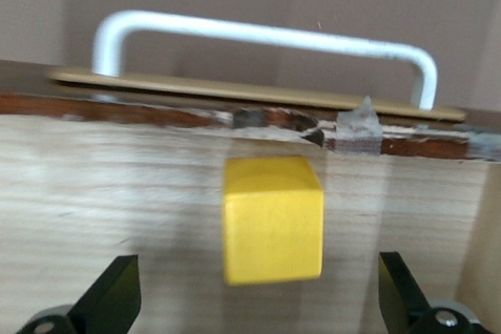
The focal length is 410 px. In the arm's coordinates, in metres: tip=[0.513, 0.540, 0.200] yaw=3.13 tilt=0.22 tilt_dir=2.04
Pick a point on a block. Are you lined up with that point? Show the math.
Block: pixel (272, 220)
Going straight down, the gripper lands at: (258, 229)
Error right in the picture ~ 0.007 m
Error up in the picture ~ 0.004 m
Picture right, in the arm's axes = (cos(yaw), sin(yaw)) = (cos(3.13), sin(3.13)) = (-1.000, 0.012)
Picture up, in the arm's axes = (-sin(yaw), cos(yaw)) = (-0.012, -1.000)
Move = error right * picture right + error up * picture up = 0.007 * (-1.000, 0.012) + 0.004 * (-0.012, -1.000) = (-0.007, -0.004) m
Target = tip + move = (0.513, 0.540) + (-0.007, -0.004) = (0.506, 0.536) m
Length of the move = sqrt((-0.007)**2 + (-0.004)**2) = 0.008 m
Lined up (within 0.02 m)? 0.008 < 0.02, so yes
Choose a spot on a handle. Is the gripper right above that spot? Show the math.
Handle: pixel (264, 39)
Going straight down, the gripper lands at: (258, 229)
Error right in the picture ~ 0.007 m
Error up in the picture ~ 0.081 m
Picture right, in the arm's axes = (cos(yaw), sin(yaw)) = (cos(3.13), sin(3.13)) = (-1.000, 0.012)
Picture up, in the arm's axes = (-sin(yaw), cos(yaw)) = (-0.012, -1.000)
Move = error right * picture right + error up * picture up = 0.007 * (-1.000, 0.012) + 0.081 * (-0.012, -1.000) = (-0.008, -0.081) m
Target = tip + move = (0.513, 0.540) + (-0.008, -0.081) = (0.505, 0.459) m
Length of the move = sqrt((-0.008)**2 + (-0.081)**2) = 0.081 m
Lined up (within 0.02 m)? 0.081 >= 0.02, so no
